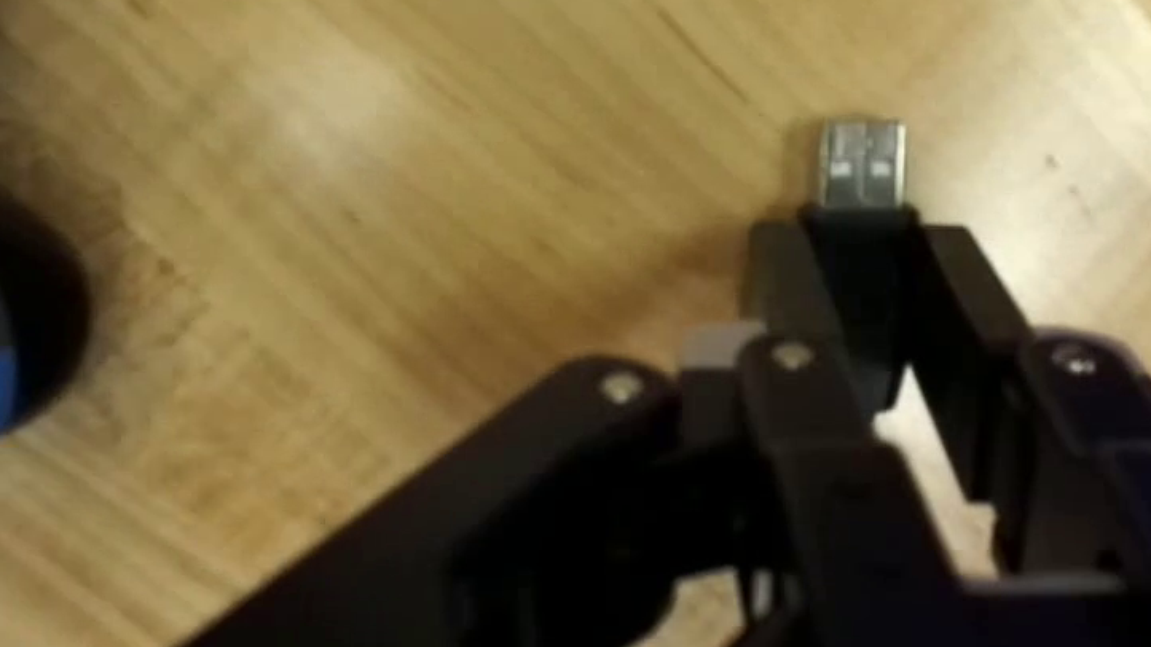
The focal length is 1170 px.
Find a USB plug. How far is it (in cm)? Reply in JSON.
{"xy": [863, 168], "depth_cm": 16.9}
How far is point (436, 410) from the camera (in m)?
0.171
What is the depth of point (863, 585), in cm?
8.5
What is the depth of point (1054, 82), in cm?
17.5
